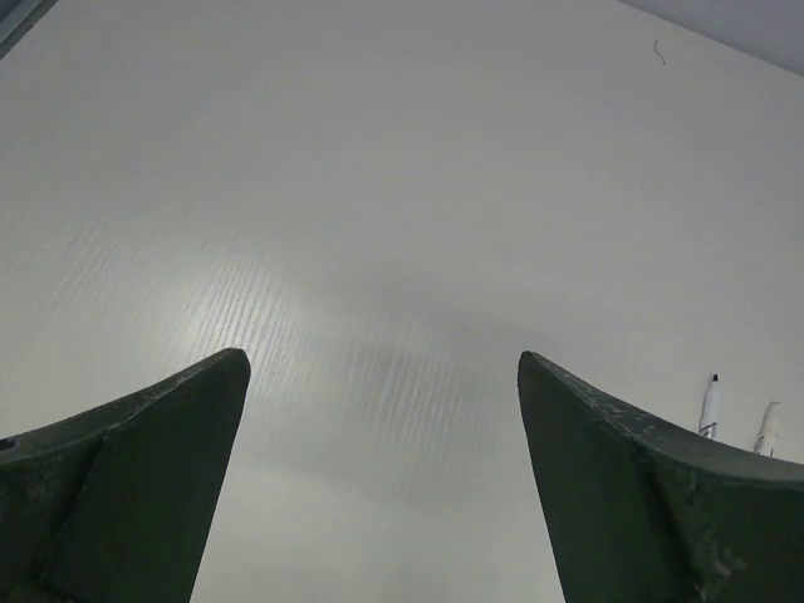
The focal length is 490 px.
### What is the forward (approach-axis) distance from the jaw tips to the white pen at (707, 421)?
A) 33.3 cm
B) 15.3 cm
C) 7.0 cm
C

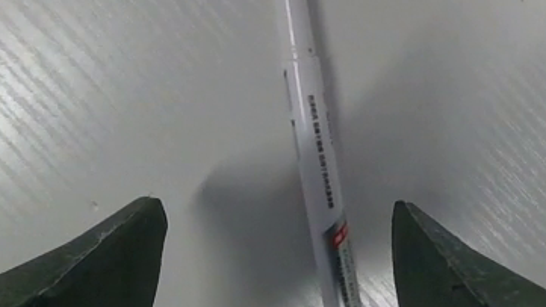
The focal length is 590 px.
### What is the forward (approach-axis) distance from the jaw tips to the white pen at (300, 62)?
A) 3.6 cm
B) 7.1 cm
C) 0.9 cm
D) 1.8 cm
A

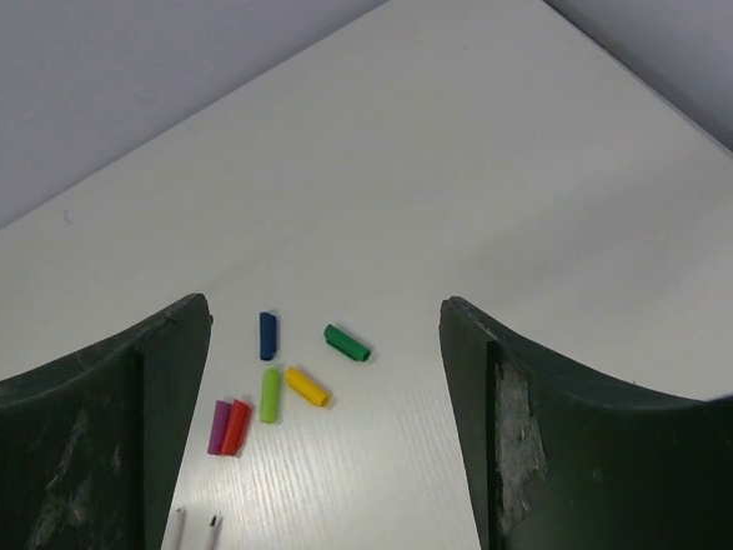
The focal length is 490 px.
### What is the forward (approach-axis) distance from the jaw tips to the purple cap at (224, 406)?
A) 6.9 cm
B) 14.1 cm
A

